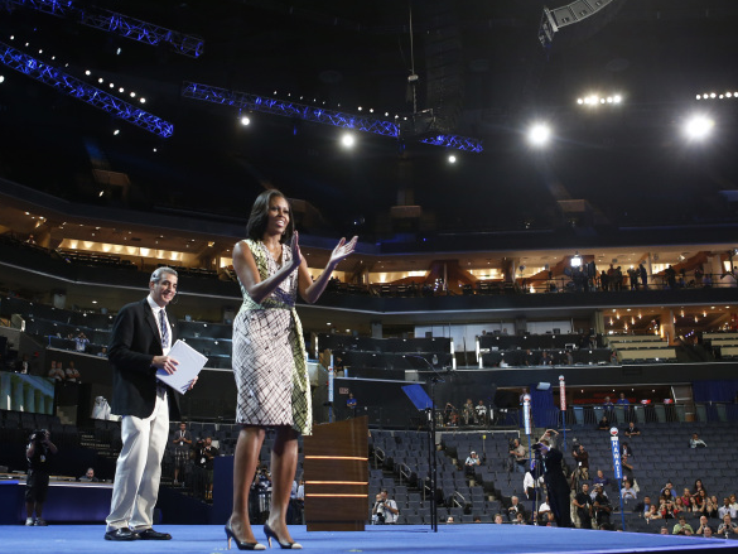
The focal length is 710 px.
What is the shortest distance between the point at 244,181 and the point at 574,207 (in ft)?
57.9

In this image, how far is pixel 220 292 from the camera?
1266 inches

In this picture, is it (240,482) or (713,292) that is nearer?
(240,482)

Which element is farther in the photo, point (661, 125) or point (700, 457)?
point (661, 125)

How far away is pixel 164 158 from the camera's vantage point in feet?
121

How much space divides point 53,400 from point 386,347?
45.3 feet

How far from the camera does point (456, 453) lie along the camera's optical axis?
73.3 feet

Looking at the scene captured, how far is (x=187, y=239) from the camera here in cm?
3479

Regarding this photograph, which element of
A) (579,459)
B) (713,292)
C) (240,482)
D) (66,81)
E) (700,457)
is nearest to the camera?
(240,482)

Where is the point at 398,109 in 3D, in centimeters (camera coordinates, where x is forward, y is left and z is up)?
(3642, -149, 857)

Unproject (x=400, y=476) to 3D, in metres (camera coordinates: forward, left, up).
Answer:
(19.60, -0.87, -5.49)

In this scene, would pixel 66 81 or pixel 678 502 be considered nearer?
pixel 678 502

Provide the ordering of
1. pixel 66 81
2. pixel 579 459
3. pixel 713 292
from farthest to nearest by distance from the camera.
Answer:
pixel 713 292
pixel 66 81
pixel 579 459

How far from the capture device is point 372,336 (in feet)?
117

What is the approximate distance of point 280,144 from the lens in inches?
1491

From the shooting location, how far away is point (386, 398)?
27.3 meters

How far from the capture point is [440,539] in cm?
407

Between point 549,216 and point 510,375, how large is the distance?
11.6 metres

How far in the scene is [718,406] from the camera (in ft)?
83.2

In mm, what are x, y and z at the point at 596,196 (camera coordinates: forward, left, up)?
(38629, -12367, 4397)

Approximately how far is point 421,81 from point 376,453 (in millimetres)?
20748

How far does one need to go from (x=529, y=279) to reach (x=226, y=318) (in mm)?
16726

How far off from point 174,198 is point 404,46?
43.8 feet
